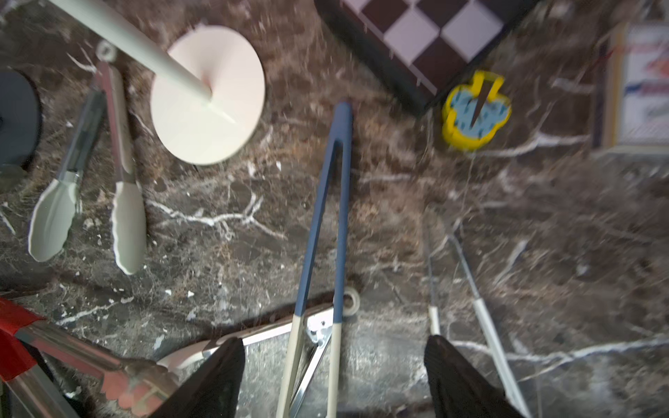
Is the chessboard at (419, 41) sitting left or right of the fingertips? From the hand's current position, the chessboard is to the right.
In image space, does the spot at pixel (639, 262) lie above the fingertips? Yes.
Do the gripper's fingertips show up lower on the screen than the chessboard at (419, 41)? Yes.
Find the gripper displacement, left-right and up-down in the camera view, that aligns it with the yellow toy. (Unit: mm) For a straight-on approach to the yellow toy, shift the end effector 118 millimetres to the right and 69 millimetres up.
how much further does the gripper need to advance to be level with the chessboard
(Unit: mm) The gripper's remaining advance to be level with the chessboard is 168 millimetres.
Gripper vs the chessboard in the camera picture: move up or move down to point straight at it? Judging by the wrist camera, the tool tip reaches alignment with the chessboard by moving up.
